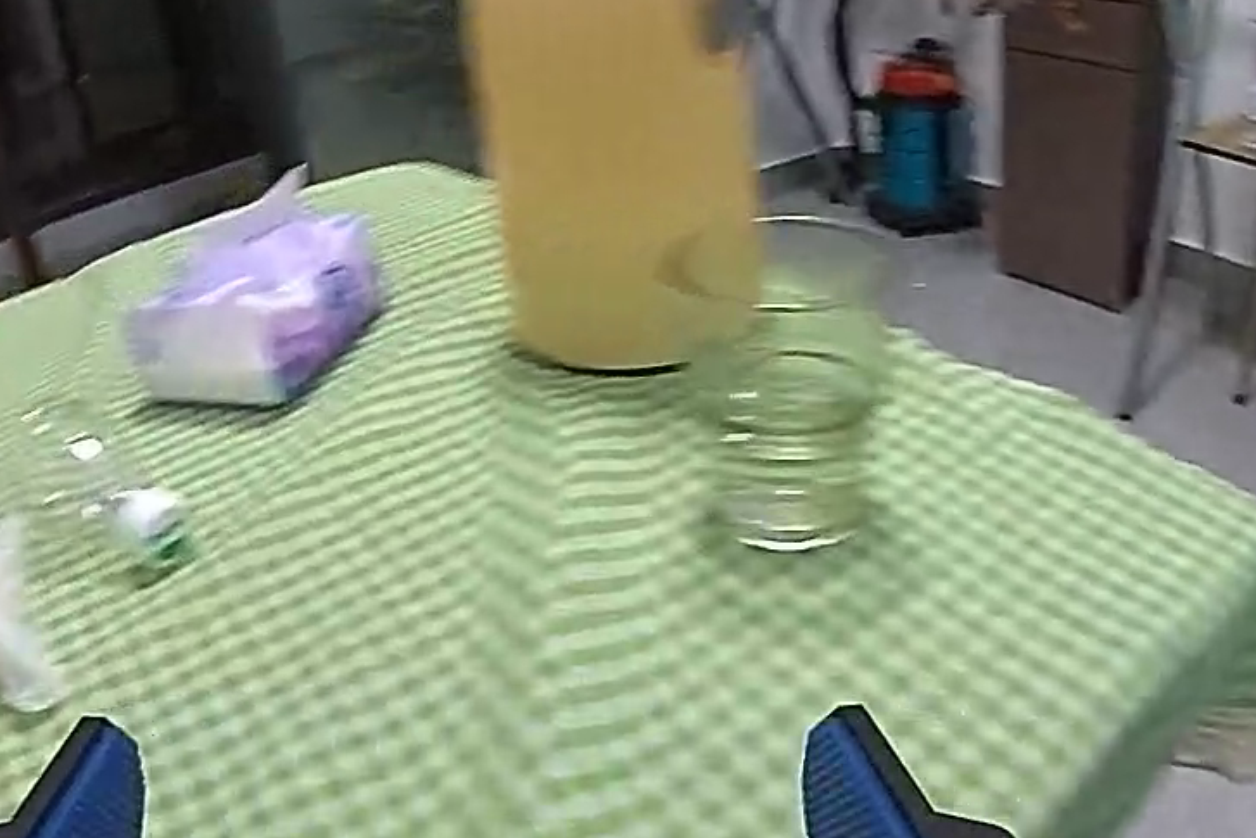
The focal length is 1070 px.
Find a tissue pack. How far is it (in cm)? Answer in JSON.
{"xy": [256, 315], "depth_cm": 53.2}
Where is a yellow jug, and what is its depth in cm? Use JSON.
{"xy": [615, 78], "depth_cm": 45.7}
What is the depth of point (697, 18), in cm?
44.5
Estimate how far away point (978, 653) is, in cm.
32.0
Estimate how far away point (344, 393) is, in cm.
55.0
